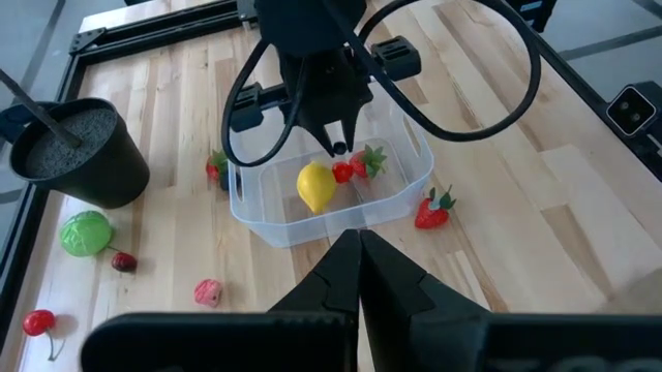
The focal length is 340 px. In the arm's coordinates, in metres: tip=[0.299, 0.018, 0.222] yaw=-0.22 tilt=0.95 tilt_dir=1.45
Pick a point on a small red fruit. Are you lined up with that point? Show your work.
Small red fruit: pixel (343, 171)
Going straight down, the gripper lands at: (383, 353)
Offset right in the image ≈ -0.029 m
Offset up in the image ≈ 0.194 m
Image right, in the arm's axes = (cos(yaw), sin(yaw)) = (cos(-0.22), sin(-0.22)) = (0.976, -0.218)
Image up, in the arm's axes = (-sin(yaw), cos(yaw)) = (0.218, 0.976)
Move = offset right × image right + offset up × image up = -0.029 × (0.976, -0.218) + 0.194 × (0.218, 0.976) = (0.014, 0.196) m
Target = tip + move = (0.299, 0.018) + (0.014, 0.196) = (0.313, 0.214) m
Length of the move = √(0.014² + 0.196²) = 0.196 m
Lined up (within 0.02 m)? 0.196 ≥ 0.02, so no
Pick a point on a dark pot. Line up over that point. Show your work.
Dark pot: pixel (107, 181)
Going straight down, the gripper lands at: (383, 353)
Offset right in the image ≈ -0.300 m
Offset up in the image ≈ 0.179 m
Image right, in the arm's axes = (cos(yaw), sin(yaw)) = (cos(-0.22), sin(-0.22)) = (0.976, -0.218)
Image up, in the arm's axes = (-sin(yaw), cos(yaw)) = (0.218, 0.976)
Move = offset right × image right + offset up × image up = -0.300 × (0.976, -0.218) + 0.179 × (0.218, 0.976) = (-0.254, 0.240) m
Target = tip + move = (0.299, 0.018) + (-0.254, 0.240) = (0.045, 0.258) m
Length of the move = √((-0.254)² + 0.240²) = 0.349 m
Lined up to begin with (within 0.02 m)? 0.349 ≥ 0.02, so no
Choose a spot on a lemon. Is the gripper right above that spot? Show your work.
Lemon: pixel (316, 180)
Going straight down, the gripper lands at: (383, 353)
Offset right in the image ≈ -0.057 m
Offset up in the image ≈ 0.163 m
Image right, in the arm's axes = (cos(yaw), sin(yaw)) = (cos(-0.22), sin(-0.22)) = (0.976, -0.218)
Image up, in the arm's axes = (-sin(yaw), cos(yaw)) = (0.218, 0.976)
Move = offset right × image right + offset up × image up = -0.057 × (0.976, -0.218) + 0.163 × (0.218, 0.976) = (-0.020, 0.172) m
Target = tip + move = (0.299, 0.018) + (-0.020, 0.172) = (0.279, 0.190) m
Length of the move = √((-0.020)² + 0.172²) = 0.173 m
Lined up (within 0.02 m)? 0.173 ≥ 0.02, so no
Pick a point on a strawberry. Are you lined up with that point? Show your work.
Strawberry: pixel (432, 210)
Going straight down, the gripper lands at: (383, 353)
Offset right in the image ≈ 0.062 m
Offset up in the image ≈ 0.131 m
Image right, in the arm's axes = (cos(yaw), sin(yaw)) = (cos(-0.22), sin(-0.22)) = (0.976, -0.218)
Image up, in the arm's axes = (-sin(yaw), cos(yaw)) = (0.218, 0.976)
Move = offset right × image right + offset up × image up = 0.062 × (0.976, -0.218) + 0.131 × (0.218, 0.976) = (0.089, 0.114) m
Target = tip + move = (0.299, 0.018) + (0.089, 0.114) = (0.388, 0.132) m
Length of the move = √(0.089² + 0.114²) = 0.145 m
Lined up (within 0.02 m)? 0.145 ≥ 0.02, so no
